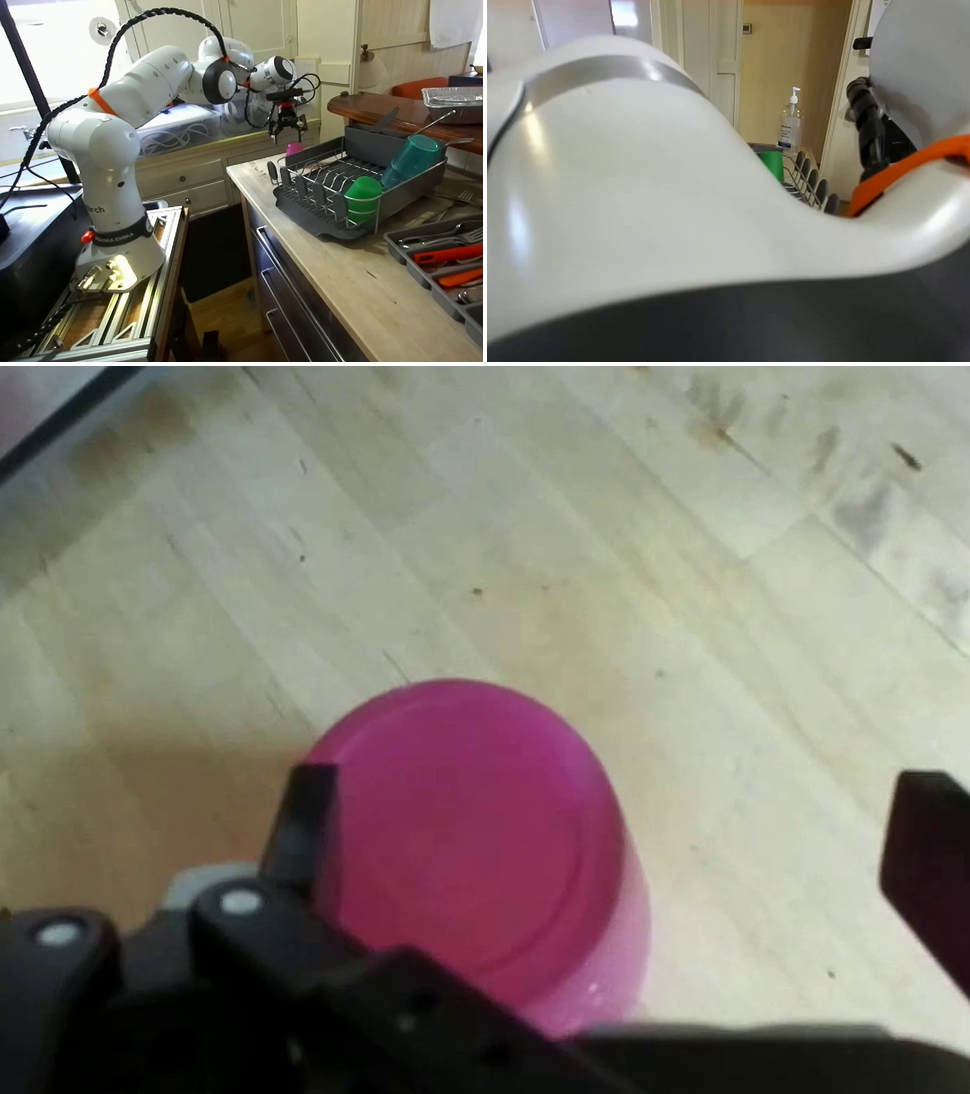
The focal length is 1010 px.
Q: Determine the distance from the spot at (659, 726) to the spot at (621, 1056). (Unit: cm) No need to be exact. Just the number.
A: 17
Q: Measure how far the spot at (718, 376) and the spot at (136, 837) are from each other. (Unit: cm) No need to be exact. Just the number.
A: 21
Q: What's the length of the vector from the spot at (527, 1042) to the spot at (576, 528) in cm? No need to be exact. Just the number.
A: 21
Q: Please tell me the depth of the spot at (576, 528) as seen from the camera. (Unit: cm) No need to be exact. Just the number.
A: 28
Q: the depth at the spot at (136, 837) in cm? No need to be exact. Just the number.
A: 26
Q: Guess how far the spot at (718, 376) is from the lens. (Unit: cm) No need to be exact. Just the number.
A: 29
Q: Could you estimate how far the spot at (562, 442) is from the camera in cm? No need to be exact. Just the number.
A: 29
